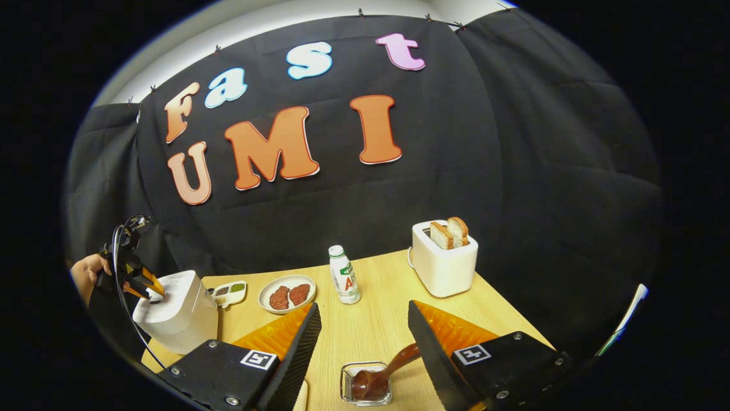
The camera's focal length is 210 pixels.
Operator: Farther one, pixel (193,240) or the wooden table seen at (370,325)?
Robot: Pixel (193,240)
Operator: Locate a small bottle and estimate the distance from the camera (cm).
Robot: (344,276), 49.3 centimetres
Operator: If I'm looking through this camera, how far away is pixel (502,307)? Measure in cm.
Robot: 36.2 centimetres
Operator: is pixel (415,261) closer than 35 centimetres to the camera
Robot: No
